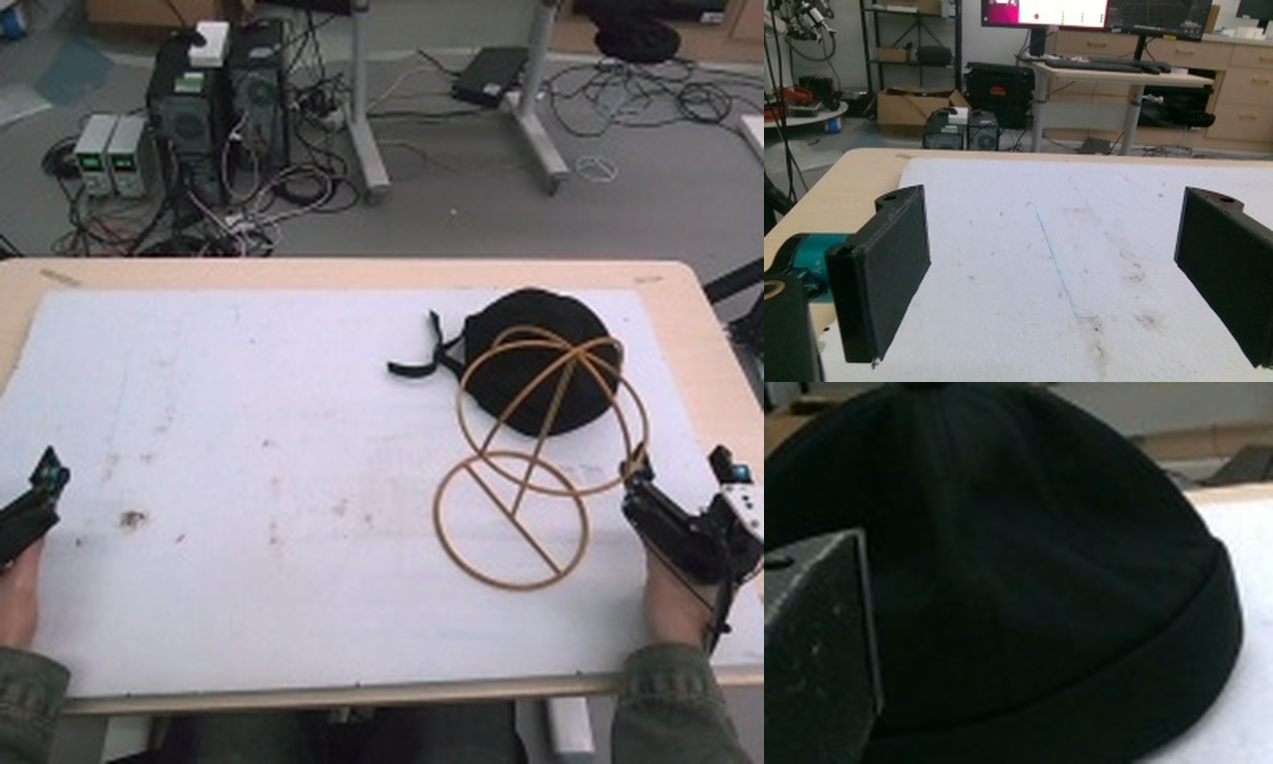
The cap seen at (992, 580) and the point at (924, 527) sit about 26 millimeters from each other.
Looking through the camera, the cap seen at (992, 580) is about 218 millimeters away.
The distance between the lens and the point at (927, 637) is 213 millimeters.
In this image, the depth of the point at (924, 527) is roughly 228 millimeters.
